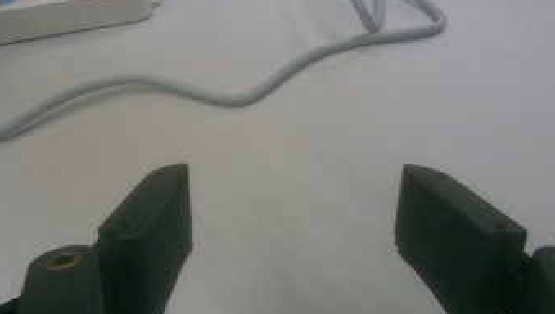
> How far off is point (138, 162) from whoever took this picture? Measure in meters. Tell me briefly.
Point (138, 162) appears at a camera distance of 0.20 m.
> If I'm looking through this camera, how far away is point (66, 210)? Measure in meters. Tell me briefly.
Point (66, 210) is at a depth of 0.18 m.
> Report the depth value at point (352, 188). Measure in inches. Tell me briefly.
Relative to the camera, point (352, 188) sits at a depth of 7 in.
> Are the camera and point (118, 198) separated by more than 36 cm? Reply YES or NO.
NO
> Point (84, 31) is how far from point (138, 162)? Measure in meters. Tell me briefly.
The straight-line distance between point (138, 162) and point (84, 31) is 0.16 m.
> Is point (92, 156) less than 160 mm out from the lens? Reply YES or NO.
NO
